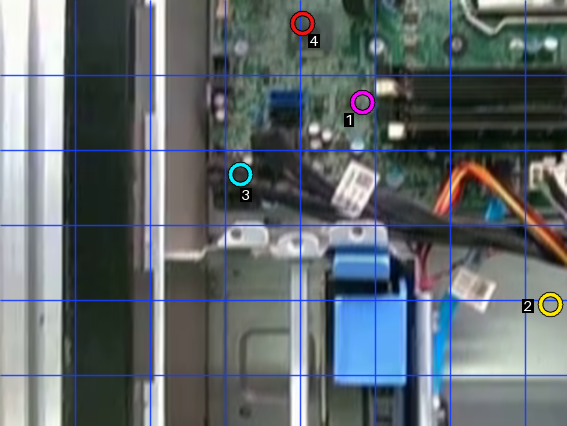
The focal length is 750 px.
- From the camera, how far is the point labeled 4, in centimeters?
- 36.6 centimetres or so.
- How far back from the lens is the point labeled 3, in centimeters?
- The camera is 33.0 centimetres from the point labeled 3.
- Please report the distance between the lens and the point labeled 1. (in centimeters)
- Around 36.0 centimetres.
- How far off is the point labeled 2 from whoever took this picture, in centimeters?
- Looks like 36.2 centimetres.
